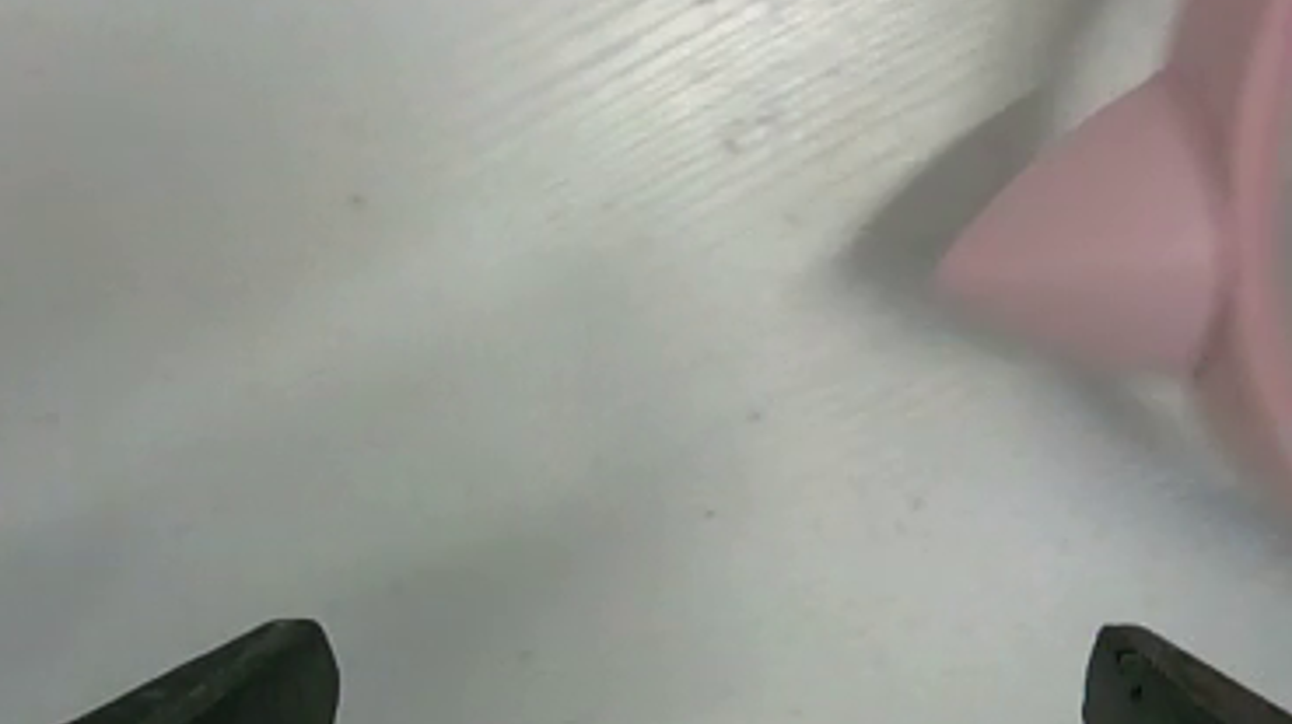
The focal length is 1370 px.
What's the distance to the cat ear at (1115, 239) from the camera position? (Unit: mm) roughly 210 mm
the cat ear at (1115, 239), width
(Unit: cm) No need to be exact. roughly 4 cm
